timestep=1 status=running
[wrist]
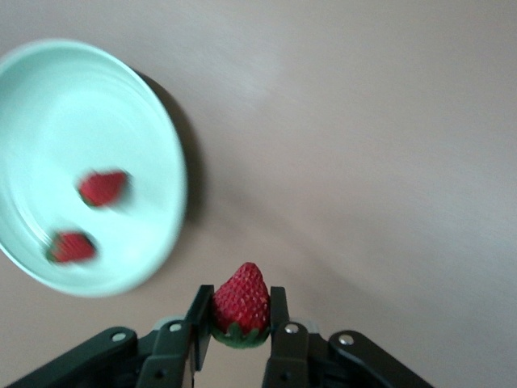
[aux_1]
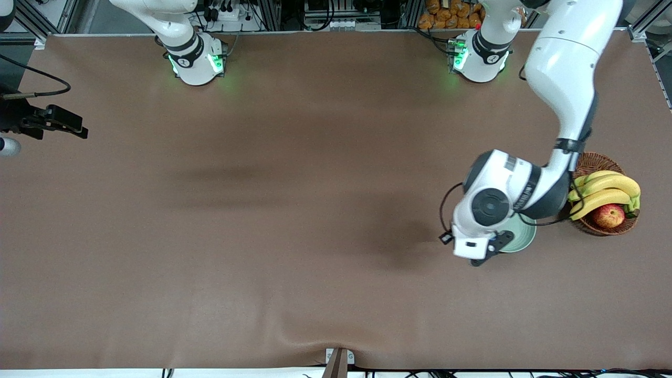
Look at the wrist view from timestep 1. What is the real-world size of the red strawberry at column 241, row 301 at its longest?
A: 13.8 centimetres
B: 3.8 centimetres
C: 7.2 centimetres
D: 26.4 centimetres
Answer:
B
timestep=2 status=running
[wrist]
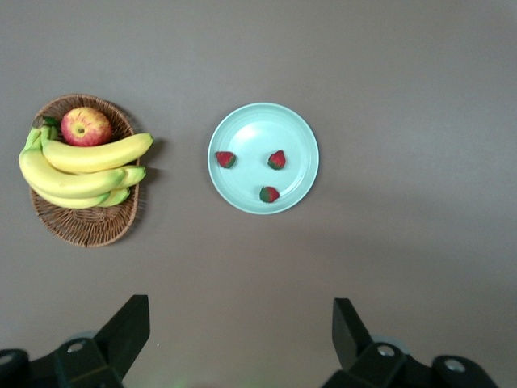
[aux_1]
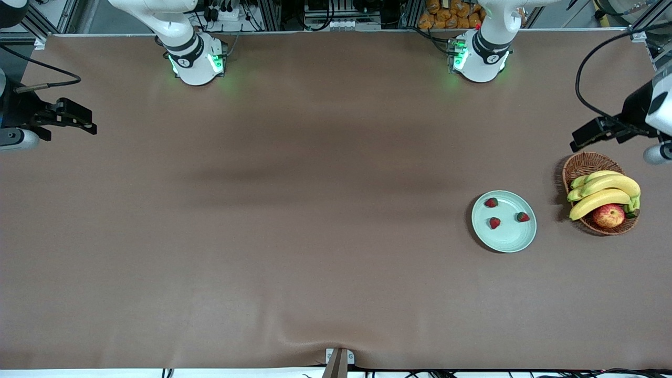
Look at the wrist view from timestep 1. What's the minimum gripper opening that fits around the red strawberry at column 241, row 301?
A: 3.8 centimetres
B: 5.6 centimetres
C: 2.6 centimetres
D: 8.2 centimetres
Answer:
C
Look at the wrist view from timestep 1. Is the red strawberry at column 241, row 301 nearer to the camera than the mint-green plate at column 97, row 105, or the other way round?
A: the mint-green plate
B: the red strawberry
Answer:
B
